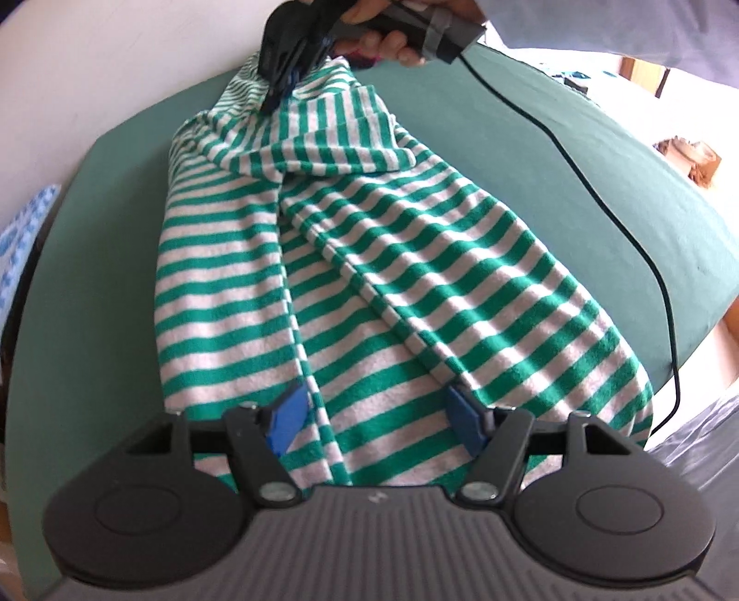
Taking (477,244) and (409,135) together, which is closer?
(477,244)

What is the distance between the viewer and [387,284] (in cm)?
19.2

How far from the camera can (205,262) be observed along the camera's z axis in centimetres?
20.5

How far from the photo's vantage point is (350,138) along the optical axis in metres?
0.269

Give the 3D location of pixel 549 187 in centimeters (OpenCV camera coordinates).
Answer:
(14.1, -10.3, 24.7)

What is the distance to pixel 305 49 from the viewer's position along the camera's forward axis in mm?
241

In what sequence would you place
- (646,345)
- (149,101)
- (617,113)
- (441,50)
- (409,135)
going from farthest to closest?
1. (617,113)
2. (149,101)
3. (409,135)
4. (441,50)
5. (646,345)

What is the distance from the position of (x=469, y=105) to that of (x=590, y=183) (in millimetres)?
171

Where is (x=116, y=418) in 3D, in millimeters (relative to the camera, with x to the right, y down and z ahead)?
(-174, 70, 173)

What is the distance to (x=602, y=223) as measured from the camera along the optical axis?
0.224m

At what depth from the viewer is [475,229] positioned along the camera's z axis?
0.217 meters

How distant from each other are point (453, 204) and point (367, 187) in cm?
6.1

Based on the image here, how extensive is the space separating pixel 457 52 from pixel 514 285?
19.0 cm

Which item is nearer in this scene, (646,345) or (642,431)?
(642,431)

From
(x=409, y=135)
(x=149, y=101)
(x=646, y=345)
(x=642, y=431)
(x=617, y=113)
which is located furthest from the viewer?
(x=617, y=113)

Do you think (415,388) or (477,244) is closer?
(415,388)

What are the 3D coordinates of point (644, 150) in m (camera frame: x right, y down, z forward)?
(0.319, -0.194, 0.289)

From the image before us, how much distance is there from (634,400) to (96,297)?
400 mm

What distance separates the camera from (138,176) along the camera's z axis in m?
0.337

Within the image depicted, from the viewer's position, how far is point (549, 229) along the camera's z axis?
221 mm

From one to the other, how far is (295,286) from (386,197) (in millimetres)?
86

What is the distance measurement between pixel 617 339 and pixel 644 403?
40 millimetres

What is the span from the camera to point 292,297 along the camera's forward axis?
199 mm
